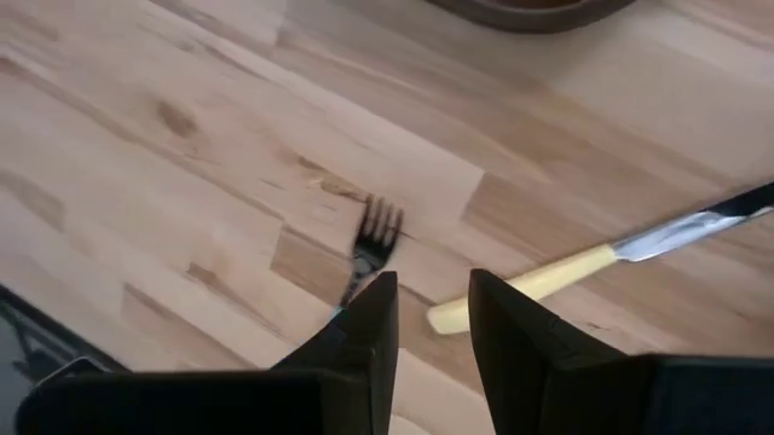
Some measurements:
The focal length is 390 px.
Relative to the gripper, how far over to the left or right is the black fork, in inches? Answer in a sentence. The side-to-side move that centers the gripper on the black fork is 0.8 inches to the left.
Relative to the gripper, how far over to the left or right is the cream-handled knife, in inches? Answer in a sentence. The side-to-side move that centers the gripper on the cream-handled knife is 6.2 inches to the right.
After going 2 inches forward, am I still short of the black fork? (Y/N) Y
how far do I still have to push forward to be even with the cream-handled knife
I need it in inches. Answer in a sentence. Only counting the approach direction, the cream-handled knife is forward of the fingertip plane by 3.1 inches.
